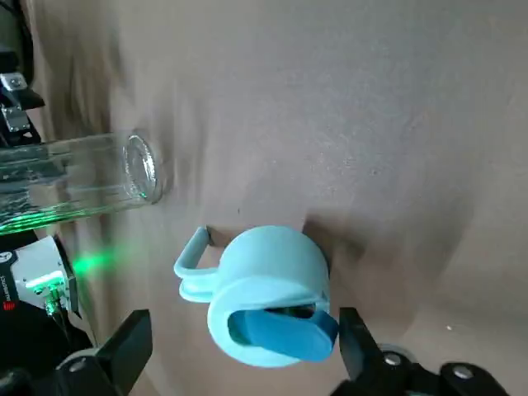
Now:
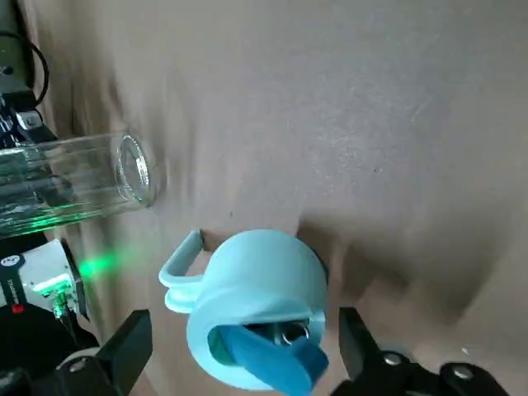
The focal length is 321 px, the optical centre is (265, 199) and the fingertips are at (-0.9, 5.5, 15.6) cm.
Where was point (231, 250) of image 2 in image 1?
[244, 244]
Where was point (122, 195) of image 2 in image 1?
[127, 192]
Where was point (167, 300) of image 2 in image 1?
[181, 291]
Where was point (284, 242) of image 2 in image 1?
[293, 237]
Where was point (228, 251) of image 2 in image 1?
[241, 245]
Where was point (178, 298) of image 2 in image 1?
[192, 289]
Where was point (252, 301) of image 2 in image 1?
[266, 289]
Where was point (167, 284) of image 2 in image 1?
[182, 275]
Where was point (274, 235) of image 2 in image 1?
[284, 231]
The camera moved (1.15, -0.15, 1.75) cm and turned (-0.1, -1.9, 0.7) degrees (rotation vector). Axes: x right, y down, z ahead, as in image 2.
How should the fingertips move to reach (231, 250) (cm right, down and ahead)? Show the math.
Match in image 1: (244, 244)
Lens distortion: small
Corrected for the turn = (244, 244) rotated by (0.1, 1.9, -0.7) degrees = (255, 244)
Disparity in x = 255 - 231 = 24 px
Pixels from centre = 255 - 265 = -10 px
Depth = (focal length * move right - pixels from centre * move ahead) / disparity = (321 * 1.15 - (-10) * 1.75) / 24 = (369.15 - (-17.5)) / 24 = 386.65 / 24 = 16.1 cm
Right of the camera = (x - centre x) * depth / focal length = (231 - 265) * 16.1 / 321 = -1.7 cm
Down from the camera = (y - centre y) * depth / focal length = (250 - 199) * 16.1 / 321 = 2.6 cm
From the fingertips = (right, down, depth) - fingertips = (-1.7, 2.6, 16.1) - (-0.9, 5.5, 15.6) = (-0.8, -2.9, 0.5) cm
Between the fingers? no
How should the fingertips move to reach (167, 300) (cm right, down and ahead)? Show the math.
Match in image 1: (181, 291)
Lens distortion: small
Corrected for the turn = (181, 291) rotated by (0.1, 1.9, -0.7) degrees = (193, 291)
Disparity in x = 193 - 167 = 26 px
Pixels from centre = 193 - 265 = -72 px
Depth = (focal length * move right - pixels from centre * move ahead) / disparity = (321 * 1.15 - (-72) * 1.75) / 26 = (369.15 - (-126)) / 26 = 495.15 / 26 = 19.0 cm
Right of the camera = (x - centre x) * depth / focal length = (167 - 265) * 19.0 / 321 = -5.8 cm
Down from the camera = (y - centre y) * depth / focal length = (300 - 199) * 19.0 / 321 = 6.0 cm
From the fingertips = (right, down, depth) - fingertips = (-5.8, 6.0, 19.0) - (-0.9, 5.5, 15.6) = (-4.9, 0.5, 3.4) cm
Between the fingers? no
